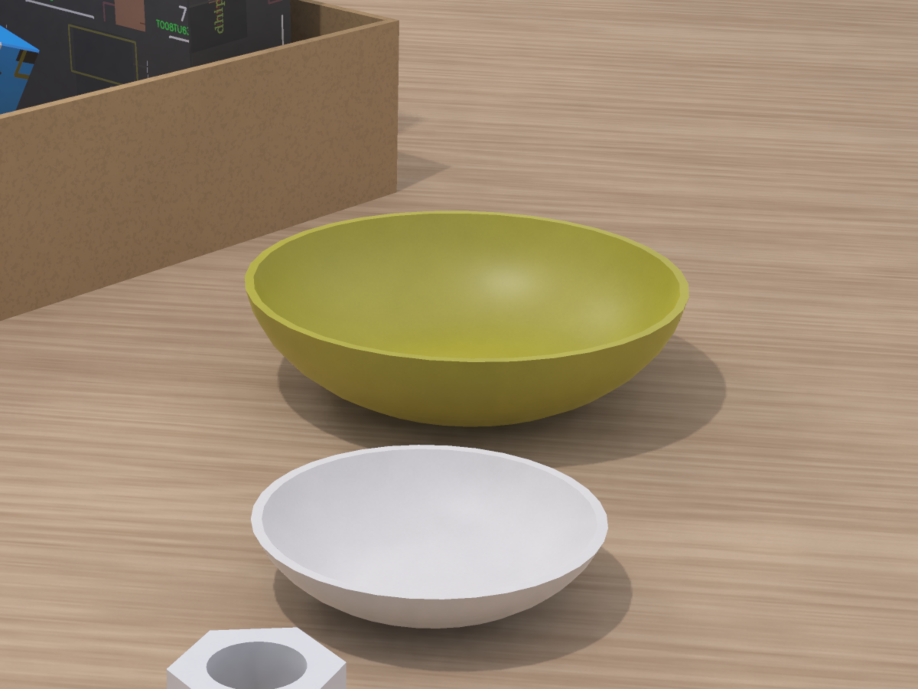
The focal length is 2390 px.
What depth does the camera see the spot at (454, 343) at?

84.4 centimeters.

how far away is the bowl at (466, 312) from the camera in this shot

85.9 centimeters.

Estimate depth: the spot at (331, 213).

99.0 centimeters.

